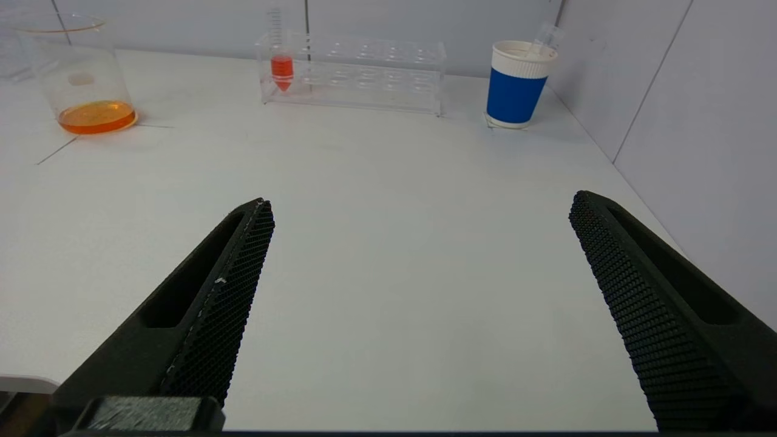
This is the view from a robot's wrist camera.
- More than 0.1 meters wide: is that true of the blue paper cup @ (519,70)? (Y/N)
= N
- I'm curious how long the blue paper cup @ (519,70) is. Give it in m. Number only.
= 0.111
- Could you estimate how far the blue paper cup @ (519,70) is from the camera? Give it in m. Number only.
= 0.457
